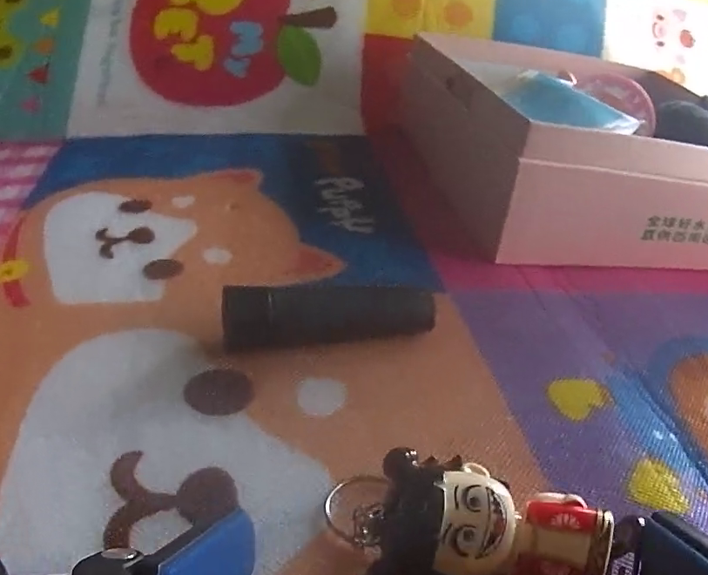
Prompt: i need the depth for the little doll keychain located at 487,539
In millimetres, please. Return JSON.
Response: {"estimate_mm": 124}

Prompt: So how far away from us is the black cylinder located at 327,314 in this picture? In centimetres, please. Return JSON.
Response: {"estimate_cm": 22.3}

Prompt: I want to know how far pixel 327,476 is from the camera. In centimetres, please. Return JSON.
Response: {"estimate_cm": 17.8}

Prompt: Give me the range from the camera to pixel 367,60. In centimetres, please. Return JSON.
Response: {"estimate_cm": 45.1}

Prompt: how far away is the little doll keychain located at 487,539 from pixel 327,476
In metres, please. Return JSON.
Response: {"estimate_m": 0.064}

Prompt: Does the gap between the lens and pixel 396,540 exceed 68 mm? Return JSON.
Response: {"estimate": true}

